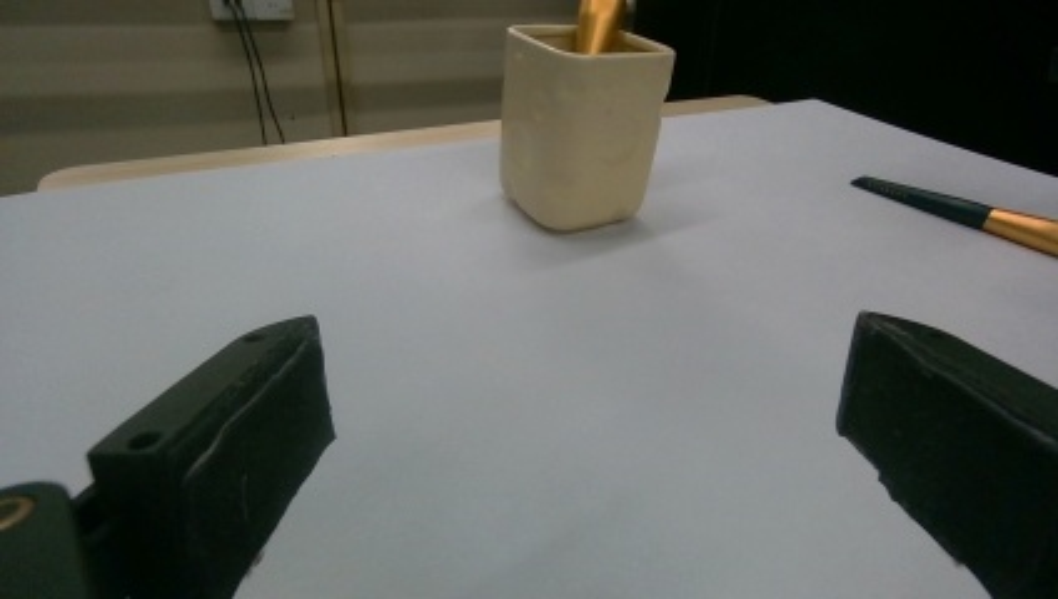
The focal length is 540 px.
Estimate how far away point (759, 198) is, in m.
0.420
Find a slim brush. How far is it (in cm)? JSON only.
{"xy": [969, 215], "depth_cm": 40.2}
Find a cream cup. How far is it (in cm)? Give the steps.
Position in the image: (580, 121)
Edge pixels: (578, 227), (589, 55)
Span in the image = √((589 − 578)² + (227 − 55)²) = 172 px
Physical span ≈ 10.0 cm
Distance from the camera = focal length × physical span / span in the image = 540 × 10.0 / 172 = 31.4 cm
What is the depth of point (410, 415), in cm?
21.7
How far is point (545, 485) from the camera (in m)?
0.195
